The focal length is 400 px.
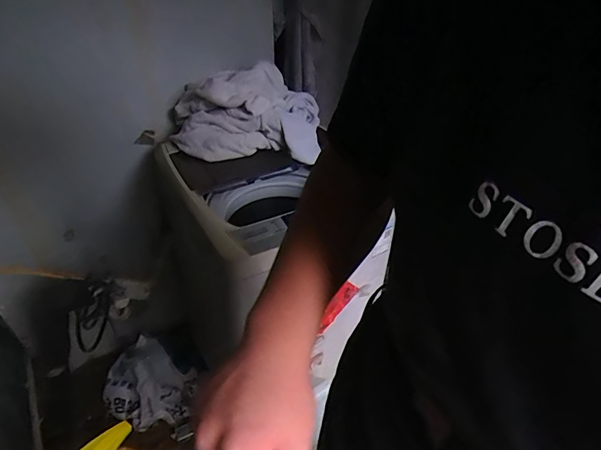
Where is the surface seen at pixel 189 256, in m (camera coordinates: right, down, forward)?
(-0.404, 0.115, 1.455)

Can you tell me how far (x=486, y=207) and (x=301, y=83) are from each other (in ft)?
3.84

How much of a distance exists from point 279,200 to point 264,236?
46.7cm

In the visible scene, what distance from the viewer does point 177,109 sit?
1096mm

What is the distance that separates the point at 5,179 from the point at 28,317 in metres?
0.49

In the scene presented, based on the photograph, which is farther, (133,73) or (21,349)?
(21,349)

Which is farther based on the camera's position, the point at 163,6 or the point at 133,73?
the point at 133,73

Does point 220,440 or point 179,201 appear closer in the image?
point 220,440

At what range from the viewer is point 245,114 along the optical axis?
39.15 inches

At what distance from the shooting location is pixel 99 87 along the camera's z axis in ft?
2.59

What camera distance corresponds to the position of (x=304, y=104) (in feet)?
3.62

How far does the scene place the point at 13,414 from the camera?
3.298 ft

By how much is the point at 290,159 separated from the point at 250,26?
16.31 inches

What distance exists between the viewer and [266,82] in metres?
1.07

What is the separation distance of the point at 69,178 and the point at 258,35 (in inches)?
25.93

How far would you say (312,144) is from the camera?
1107mm

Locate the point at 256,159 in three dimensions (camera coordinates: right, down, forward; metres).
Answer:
(-0.116, -0.172, 1.045)

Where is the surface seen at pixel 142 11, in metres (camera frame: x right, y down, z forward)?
(-0.276, -0.374, 0.698)

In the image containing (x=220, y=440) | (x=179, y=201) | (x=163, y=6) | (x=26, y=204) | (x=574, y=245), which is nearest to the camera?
(x=574, y=245)

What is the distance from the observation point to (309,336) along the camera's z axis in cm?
33.2

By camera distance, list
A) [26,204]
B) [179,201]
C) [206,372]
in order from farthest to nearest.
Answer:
[206,372]
[179,201]
[26,204]

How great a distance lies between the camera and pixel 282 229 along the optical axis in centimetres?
86.7

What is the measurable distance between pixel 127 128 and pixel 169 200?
28.0 centimetres
